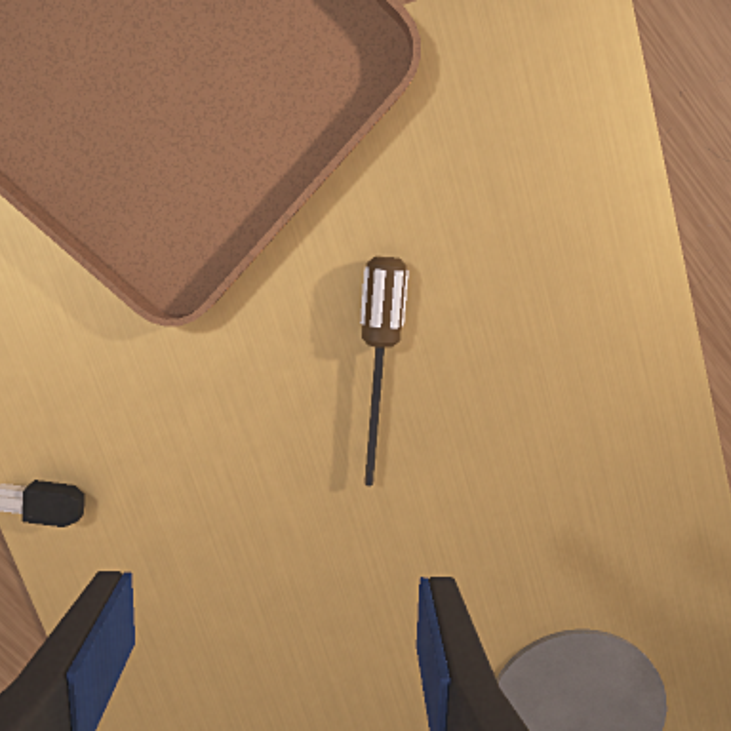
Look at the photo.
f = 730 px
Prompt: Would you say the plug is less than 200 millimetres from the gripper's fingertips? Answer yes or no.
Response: no

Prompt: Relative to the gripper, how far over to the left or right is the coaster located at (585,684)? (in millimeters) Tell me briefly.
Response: It comes to 141 millimetres to the right.

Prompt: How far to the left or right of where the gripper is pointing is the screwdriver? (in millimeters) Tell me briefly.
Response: Just about 29 millimetres to the right.

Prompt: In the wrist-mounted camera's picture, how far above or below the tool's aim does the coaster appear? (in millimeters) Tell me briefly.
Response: Around 187 millimetres down, I think.

